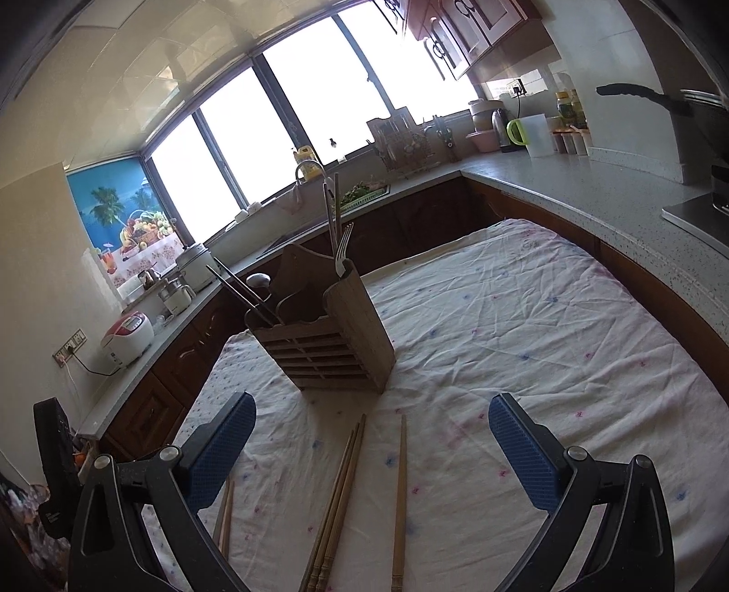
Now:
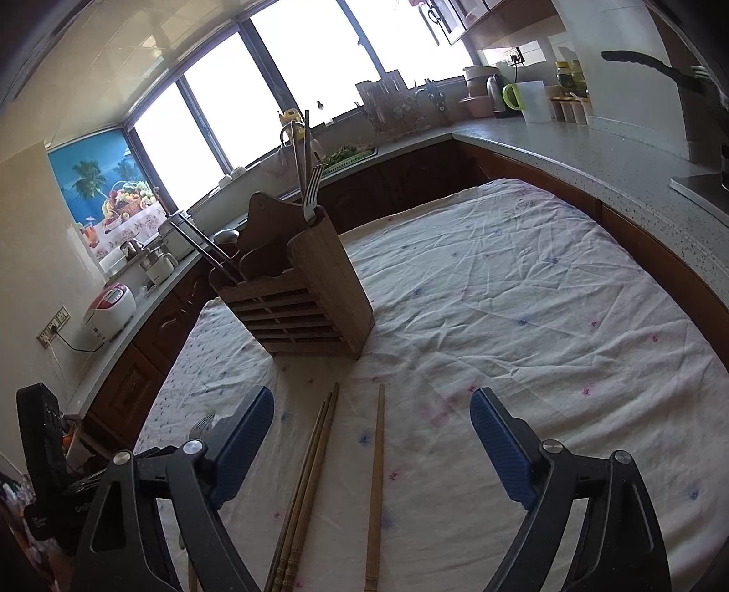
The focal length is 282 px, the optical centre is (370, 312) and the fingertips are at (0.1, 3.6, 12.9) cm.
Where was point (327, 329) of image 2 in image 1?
[355, 367]
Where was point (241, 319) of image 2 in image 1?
[274, 357]
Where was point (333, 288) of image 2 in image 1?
[361, 332]
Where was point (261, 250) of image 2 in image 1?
[295, 297]
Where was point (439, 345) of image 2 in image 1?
[453, 380]
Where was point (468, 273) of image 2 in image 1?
[478, 314]
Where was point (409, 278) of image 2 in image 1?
[426, 319]
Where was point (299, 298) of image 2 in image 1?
[331, 341]
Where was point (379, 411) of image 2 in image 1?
[402, 438]
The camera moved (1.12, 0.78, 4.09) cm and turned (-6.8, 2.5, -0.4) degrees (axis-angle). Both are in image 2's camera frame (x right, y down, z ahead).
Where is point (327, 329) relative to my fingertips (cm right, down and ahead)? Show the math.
In image 1: (355, 367)
Lens distortion: small
Corrected for the turn = (355, 367) rotated by (6.8, -2.5, 0.4) degrees = (343, 333)
Disparity in x = 343 − 327 = 16 px
Pixels from centre = 343 − 370 = -27 px
Depth = (focal length × move right − pixels from centre × move ahead) / disparity = (282 × 1.12 − (-27) × 4.09) / 16 = (315.84 − (-110.43)) / 16 = 426.27 / 16 = 26.6 cm
Right of the camera = (x − centre x) × depth / focal length = (327 − 370) × 26.6 / 282 = -4.1 cm
Down from the camera = (y − centre y) × depth / focal length = (329 − 312) × 26.6 / 282 = 1.6 cm
From the fingertips = (right, down, depth) − fingertips = (-4.1, 1.6, 26.6) − (0.1, 3.6, 12.9) = (-4.2, -2.0, 13.7) cm
Between the fingers? no
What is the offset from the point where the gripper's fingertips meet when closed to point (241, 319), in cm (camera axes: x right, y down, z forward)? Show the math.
In image 1: (274, 357)
Lens distortion: too large to triangulate
Estimated depth ≈ 31.9 cm
Right of the camera ≈ -15.8 cm
Down from the camera ≈ 0.8 cm
From the fingertips = (right, down, depth) − fingertips = (-15.8, 0.8, 31.9) − (0.1, 3.6, 12.9) = (-15.9, -2.8, 19.0) cm
Between the fingers? no
